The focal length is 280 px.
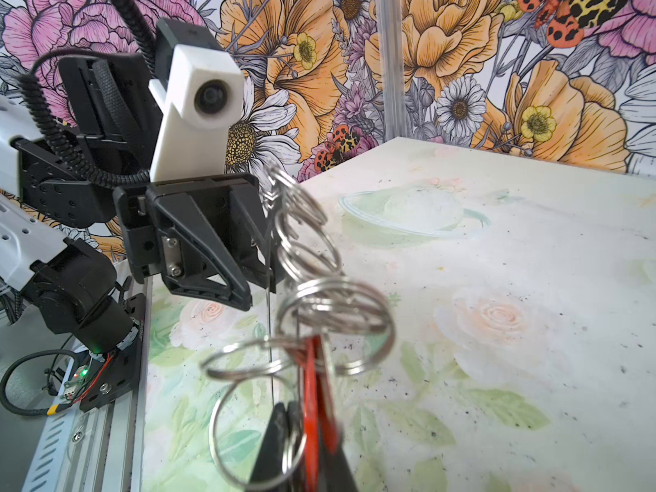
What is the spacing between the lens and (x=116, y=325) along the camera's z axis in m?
0.35

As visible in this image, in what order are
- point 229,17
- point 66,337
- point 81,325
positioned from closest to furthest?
point 81,325 < point 66,337 < point 229,17

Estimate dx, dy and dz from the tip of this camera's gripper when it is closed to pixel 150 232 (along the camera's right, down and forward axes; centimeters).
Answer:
(-10.8, -6.4, 8.3)

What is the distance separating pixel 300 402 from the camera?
3.30 inches

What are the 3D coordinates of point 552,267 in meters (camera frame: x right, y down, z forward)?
(0.252, 0.024, 0.340)

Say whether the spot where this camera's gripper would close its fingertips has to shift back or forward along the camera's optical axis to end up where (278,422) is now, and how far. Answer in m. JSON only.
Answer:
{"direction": "back", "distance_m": 0.018}

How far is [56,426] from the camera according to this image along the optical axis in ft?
0.97

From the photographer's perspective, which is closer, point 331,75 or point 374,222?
point 374,222

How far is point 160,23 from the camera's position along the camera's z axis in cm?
13.3

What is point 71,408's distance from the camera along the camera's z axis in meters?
0.31

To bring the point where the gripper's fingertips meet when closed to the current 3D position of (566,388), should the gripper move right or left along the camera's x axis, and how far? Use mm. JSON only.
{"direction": "right", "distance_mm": 202}

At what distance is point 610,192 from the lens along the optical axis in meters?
0.42

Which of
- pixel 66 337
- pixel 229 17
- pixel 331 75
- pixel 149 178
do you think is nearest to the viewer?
pixel 149 178

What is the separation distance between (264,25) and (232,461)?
727mm

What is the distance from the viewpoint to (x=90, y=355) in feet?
1.23

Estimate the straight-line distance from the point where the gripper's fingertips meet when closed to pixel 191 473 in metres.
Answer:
0.23

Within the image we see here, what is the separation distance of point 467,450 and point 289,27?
2.468 feet

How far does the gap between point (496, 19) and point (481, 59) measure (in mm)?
59

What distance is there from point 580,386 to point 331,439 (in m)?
0.27

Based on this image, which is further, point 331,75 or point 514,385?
point 331,75

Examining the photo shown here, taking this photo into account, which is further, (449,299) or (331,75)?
(331,75)

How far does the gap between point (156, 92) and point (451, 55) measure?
68.3 cm

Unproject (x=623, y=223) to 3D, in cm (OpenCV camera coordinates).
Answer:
(35.3, -2.4, 37.3)

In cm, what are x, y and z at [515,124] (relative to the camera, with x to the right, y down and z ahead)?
(36.0, -22.0, 59.1)

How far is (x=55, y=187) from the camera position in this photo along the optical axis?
21.4cm

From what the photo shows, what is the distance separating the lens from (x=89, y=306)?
0.30 m

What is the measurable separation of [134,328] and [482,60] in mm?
776
